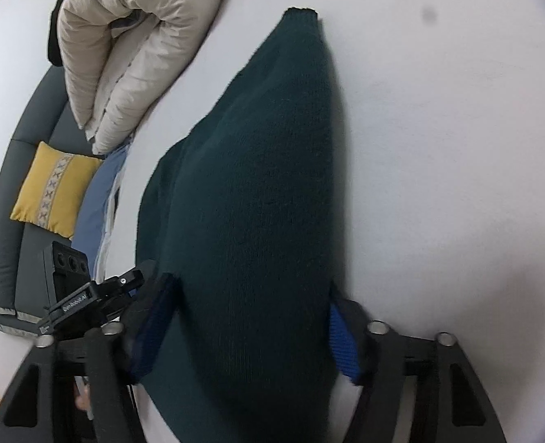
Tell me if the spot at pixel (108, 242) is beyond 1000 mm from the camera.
no
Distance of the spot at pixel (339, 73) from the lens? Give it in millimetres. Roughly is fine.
120 mm
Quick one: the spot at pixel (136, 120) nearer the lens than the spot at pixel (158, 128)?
no
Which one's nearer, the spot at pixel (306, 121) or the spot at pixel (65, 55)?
the spot at pixel (306, 121)
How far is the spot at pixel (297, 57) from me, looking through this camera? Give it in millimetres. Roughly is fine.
126 mm
